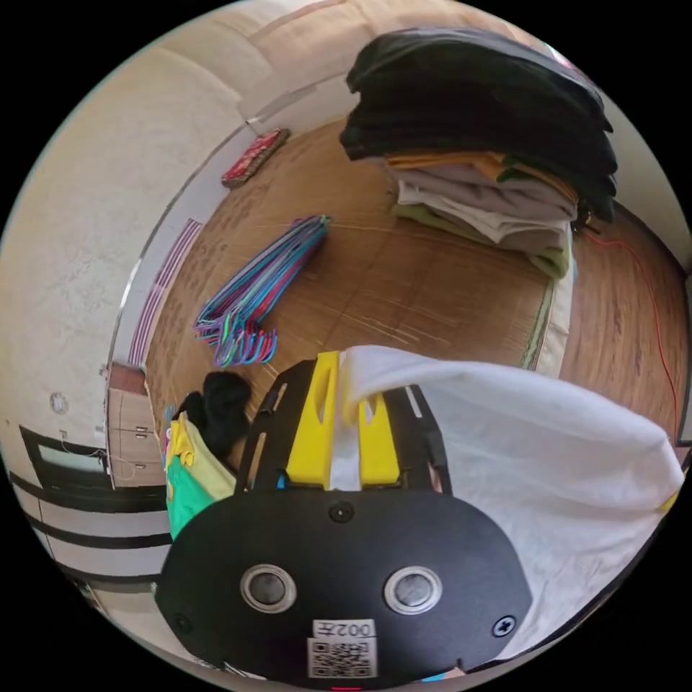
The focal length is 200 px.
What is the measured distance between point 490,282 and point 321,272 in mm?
323

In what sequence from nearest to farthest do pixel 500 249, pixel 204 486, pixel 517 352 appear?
1. pixel 517 352
2. pixel 500 249
3. pixel 204 486

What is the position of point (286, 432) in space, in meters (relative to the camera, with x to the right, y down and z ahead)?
(-0.024, 0.031, 0.073)

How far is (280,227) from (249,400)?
53.3cm

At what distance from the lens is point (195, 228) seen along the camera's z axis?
1.212 meters

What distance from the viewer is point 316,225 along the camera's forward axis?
1.112 ft

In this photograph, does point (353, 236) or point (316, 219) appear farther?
point (353, 236)

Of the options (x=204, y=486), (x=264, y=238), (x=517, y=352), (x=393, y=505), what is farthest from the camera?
(x=264, y=238)

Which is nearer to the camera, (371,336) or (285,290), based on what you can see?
(371,336)

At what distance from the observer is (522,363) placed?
7.99 inches

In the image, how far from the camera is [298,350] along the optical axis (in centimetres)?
38.6

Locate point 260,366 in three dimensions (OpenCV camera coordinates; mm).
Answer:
(-196, 32, 429)

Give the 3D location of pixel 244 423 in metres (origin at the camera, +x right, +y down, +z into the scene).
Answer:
(-0.228, 0.156, 0.396)

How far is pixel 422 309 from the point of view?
0.962 feet

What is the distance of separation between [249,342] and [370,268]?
263 millimetres

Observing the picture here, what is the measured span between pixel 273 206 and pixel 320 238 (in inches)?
19.65

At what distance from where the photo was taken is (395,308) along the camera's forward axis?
0.315 metres

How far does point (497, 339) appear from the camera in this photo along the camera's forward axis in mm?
230

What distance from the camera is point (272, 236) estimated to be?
1.877 feet

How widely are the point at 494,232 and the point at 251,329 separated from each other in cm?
46.0

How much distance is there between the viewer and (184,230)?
1157 millimetres

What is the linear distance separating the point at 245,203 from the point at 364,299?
1106 millimetres

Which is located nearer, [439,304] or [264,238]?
[439,304]
